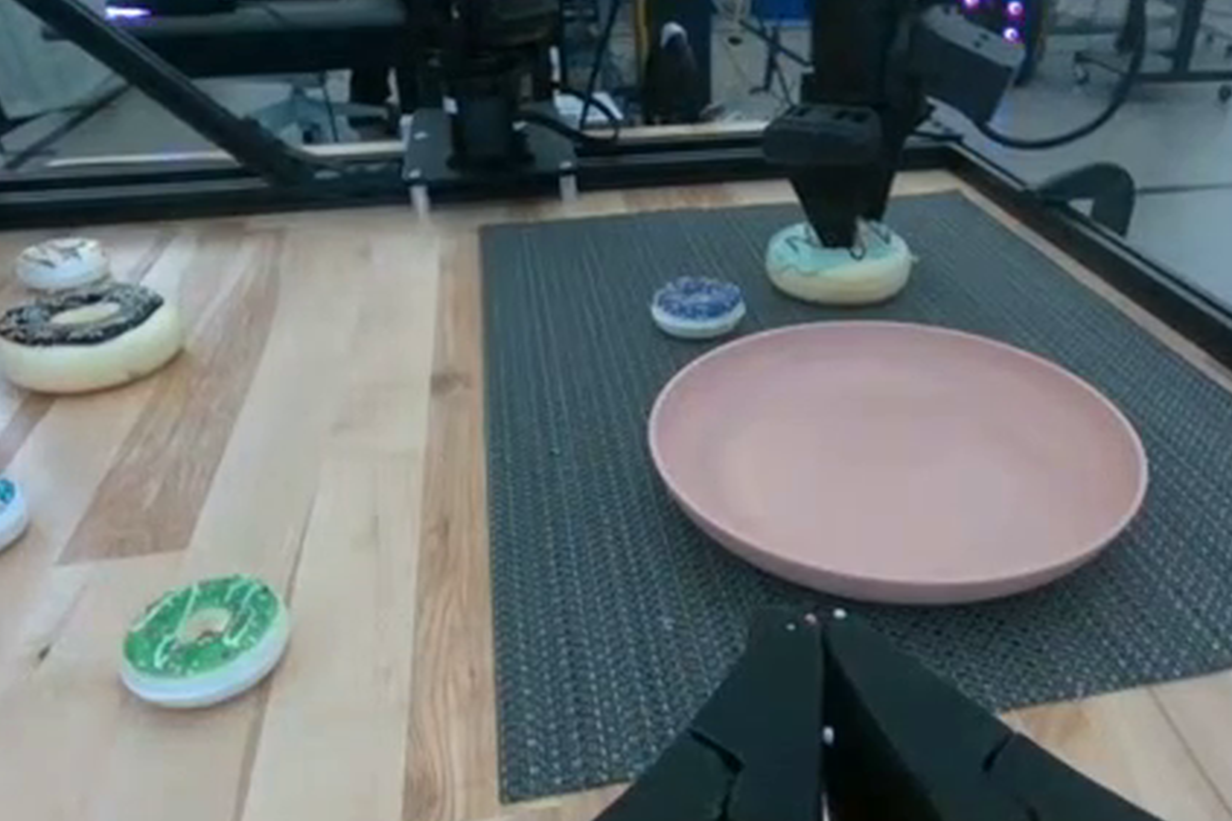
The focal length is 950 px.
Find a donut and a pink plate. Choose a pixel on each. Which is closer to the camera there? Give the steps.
Donut: pixel (85, 339), depth ≈ 45.3 cm
Pink plate: pixel (901, 461), depth ≈ 40.1 cm
Compare the depths: 40.1 < 45.3
Closer: pink plate
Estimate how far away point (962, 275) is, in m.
0.58
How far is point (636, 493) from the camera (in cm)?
39.0
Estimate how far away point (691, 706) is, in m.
0.30
